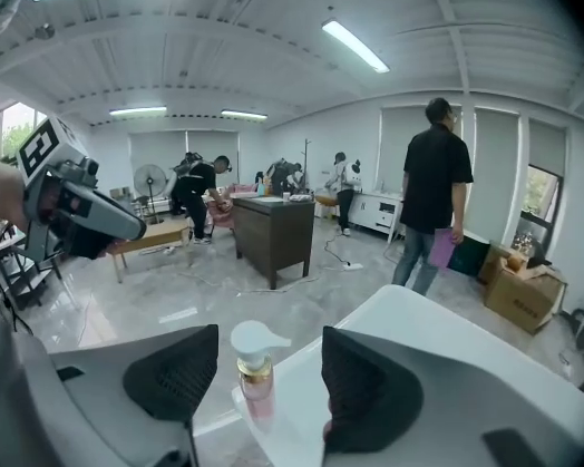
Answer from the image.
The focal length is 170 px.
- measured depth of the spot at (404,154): 294 cm.
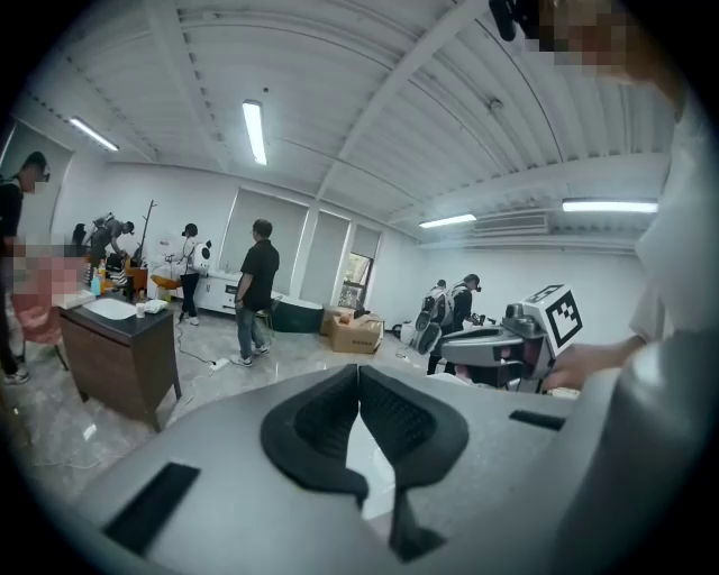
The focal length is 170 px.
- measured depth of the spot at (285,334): 293 cm.
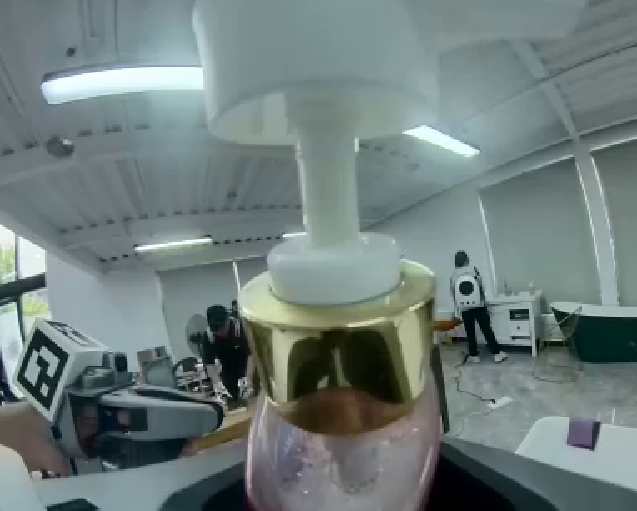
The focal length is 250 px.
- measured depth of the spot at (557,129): 236 cm.
